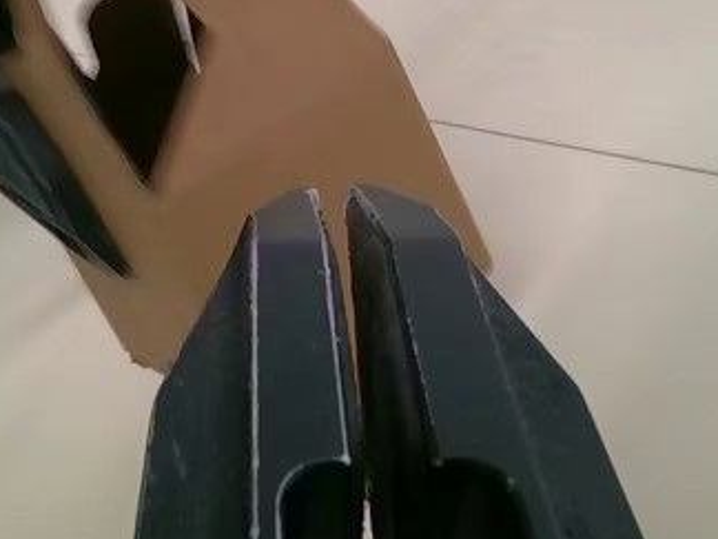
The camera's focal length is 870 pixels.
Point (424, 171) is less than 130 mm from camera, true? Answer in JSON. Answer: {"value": false}
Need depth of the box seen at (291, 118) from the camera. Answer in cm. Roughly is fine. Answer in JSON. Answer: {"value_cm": 18}
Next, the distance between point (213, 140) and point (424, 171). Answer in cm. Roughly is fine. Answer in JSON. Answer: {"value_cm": 5}
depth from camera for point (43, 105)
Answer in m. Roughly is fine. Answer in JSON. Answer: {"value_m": 0.18}
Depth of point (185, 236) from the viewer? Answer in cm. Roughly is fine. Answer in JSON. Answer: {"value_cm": 18}
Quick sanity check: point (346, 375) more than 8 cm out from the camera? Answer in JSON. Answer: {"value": false}
